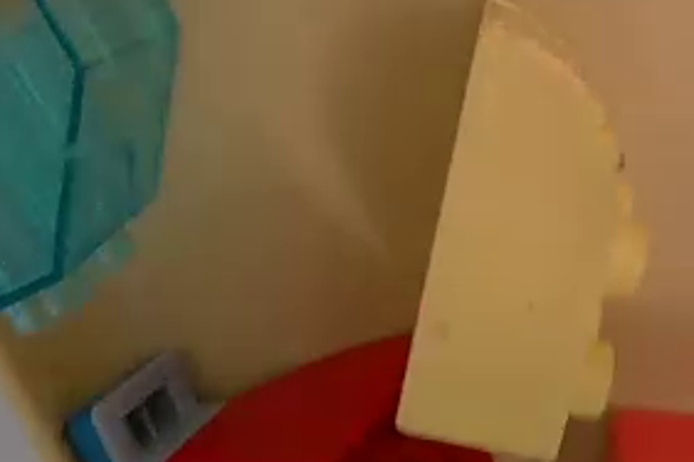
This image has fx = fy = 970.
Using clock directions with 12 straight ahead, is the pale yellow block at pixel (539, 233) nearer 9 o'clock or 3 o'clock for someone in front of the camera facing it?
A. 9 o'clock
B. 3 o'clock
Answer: A. 9 o'clock
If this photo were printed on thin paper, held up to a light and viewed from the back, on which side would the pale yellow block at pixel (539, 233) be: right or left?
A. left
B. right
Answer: A. left
